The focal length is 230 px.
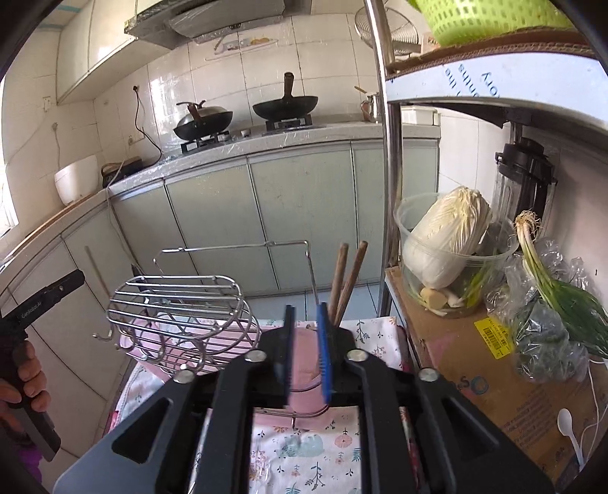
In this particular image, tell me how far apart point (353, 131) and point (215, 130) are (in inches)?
26.29

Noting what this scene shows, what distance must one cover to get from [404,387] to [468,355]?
1.082 ft

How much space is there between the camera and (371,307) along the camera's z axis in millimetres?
1061

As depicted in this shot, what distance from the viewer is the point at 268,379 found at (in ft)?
0.226

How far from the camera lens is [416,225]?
1.240 ft

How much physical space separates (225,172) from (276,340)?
875mm

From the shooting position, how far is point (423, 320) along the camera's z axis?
0.356 meters

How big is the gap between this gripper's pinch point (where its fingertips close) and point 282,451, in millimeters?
259

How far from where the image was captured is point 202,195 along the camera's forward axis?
34.76 inches

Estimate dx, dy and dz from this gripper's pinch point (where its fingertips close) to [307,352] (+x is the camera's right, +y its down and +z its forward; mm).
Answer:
(1, 55, 67)

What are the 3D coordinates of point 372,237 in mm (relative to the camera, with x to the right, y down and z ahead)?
(298, -60, 1003)

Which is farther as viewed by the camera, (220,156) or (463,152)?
(220,156)

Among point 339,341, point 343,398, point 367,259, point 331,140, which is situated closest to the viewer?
point 343,398

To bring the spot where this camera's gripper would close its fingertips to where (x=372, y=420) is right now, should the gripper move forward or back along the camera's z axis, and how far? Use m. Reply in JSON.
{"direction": "back", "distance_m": 0.083}

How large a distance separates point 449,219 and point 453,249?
5.2 centimetres

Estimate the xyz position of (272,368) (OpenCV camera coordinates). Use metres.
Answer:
(-0.011, 0.041, 0.074)

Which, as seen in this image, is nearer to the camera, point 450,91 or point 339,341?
point 339,341

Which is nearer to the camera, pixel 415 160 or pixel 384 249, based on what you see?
pixel 384 249

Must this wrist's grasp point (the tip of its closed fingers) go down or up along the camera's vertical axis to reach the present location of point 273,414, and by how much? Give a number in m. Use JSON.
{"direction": "down", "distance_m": 0.178}

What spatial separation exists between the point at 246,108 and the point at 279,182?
2.303ft

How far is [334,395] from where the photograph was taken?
0.063m

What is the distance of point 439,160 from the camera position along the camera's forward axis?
810mm

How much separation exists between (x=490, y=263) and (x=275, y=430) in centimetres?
42.6

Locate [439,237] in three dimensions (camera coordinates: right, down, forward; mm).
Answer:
(209, -21, 323)

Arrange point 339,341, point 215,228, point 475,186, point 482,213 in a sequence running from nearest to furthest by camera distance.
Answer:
1. point 339,341
2. point 482,213
3. point 475,186
4. point 215,228

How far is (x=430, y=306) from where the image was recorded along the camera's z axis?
0.355 metres

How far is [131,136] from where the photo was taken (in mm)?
1158
